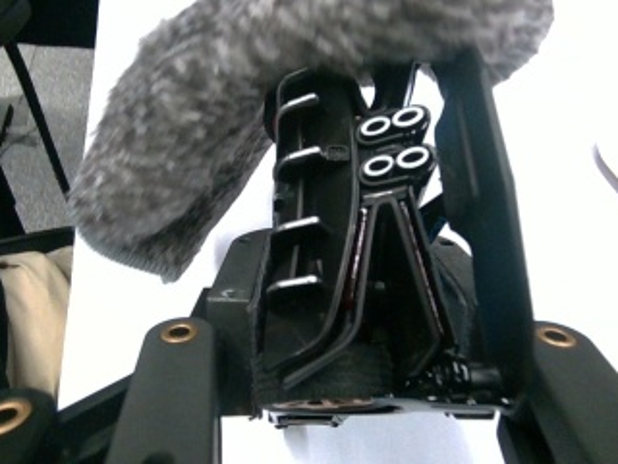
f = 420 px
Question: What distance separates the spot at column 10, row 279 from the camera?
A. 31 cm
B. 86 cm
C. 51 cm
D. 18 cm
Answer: A.

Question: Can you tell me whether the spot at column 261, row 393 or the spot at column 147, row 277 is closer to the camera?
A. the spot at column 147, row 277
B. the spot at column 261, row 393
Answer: B.

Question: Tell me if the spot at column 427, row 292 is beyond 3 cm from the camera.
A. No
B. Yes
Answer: B.

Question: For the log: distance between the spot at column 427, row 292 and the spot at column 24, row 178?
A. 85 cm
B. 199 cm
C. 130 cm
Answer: C.

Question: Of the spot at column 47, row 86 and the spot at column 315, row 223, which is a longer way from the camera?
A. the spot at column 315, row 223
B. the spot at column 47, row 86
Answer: B.

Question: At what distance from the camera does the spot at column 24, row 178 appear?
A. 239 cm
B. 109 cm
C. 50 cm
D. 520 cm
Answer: B.

